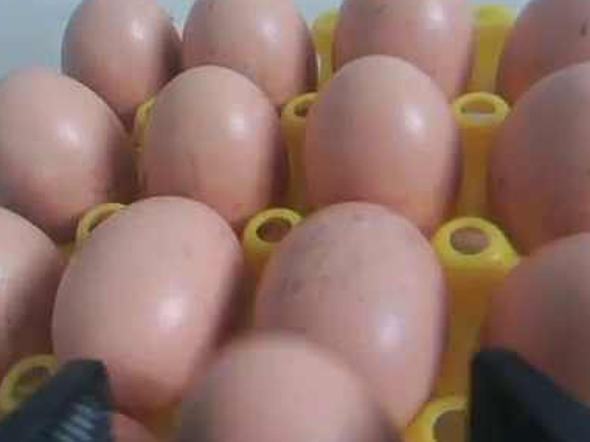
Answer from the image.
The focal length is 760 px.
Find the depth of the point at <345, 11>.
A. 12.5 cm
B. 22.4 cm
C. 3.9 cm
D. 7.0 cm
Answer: B
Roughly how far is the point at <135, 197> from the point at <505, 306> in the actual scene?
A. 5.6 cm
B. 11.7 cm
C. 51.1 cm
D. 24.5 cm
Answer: B
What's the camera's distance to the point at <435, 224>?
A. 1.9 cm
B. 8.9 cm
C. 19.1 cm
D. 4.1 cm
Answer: C
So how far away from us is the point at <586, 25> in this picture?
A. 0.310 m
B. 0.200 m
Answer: B
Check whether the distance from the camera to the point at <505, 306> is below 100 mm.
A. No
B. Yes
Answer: A
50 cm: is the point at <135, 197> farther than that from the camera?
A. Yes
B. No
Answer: B
